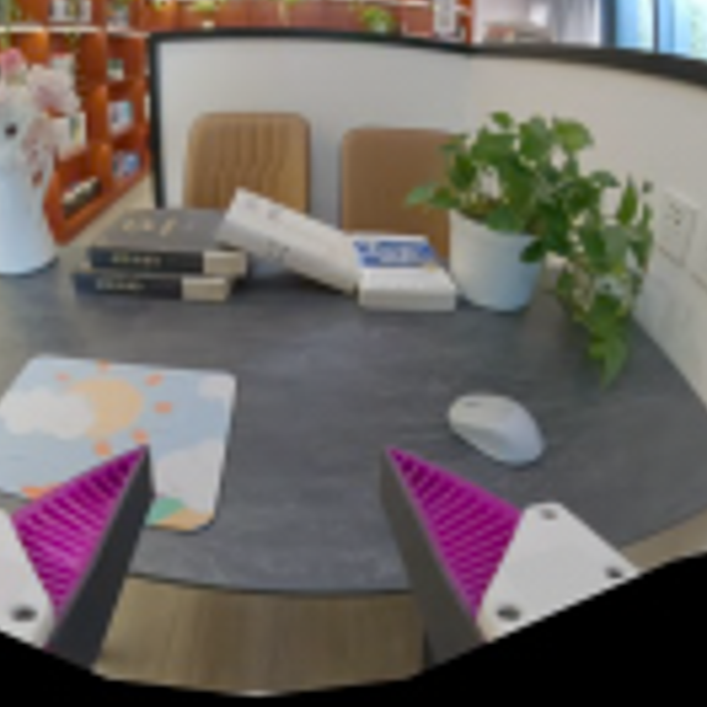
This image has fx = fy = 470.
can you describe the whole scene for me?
it's a dark grey desk with some books, a leafy potted plant, a mouse and a colorful mat on it, plus a white vase of pink flowers off to the left. behind it there's a pale partition, brown chair backs and reddish-brown shelves. two gripper fingers with purple ridged insides reach in from the bottom.

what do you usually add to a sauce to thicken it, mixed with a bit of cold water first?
cornstarch

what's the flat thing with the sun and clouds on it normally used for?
moving a computer mouse on

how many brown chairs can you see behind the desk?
two

Order the white mouse @ 495,431 and the spot at pixel 532,532 by distance to the camera: which is closest? Reply in plain English.
The spot at pixel 532,532 is in front.

How far is the spot @ 18,168 from me, looking through this camera, in centimetres? Reply in plain English.
Maybe 53 cm.

